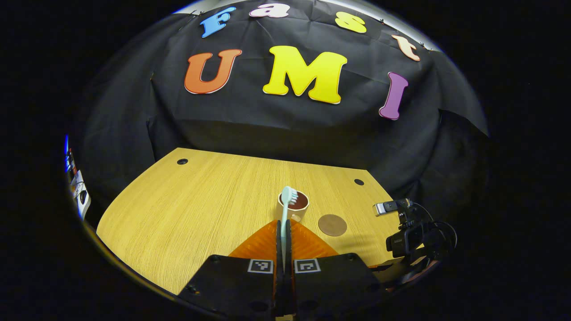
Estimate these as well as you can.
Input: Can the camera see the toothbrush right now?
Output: yep
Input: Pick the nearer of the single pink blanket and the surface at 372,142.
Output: not found
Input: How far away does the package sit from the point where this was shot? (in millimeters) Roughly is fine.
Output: not in the image
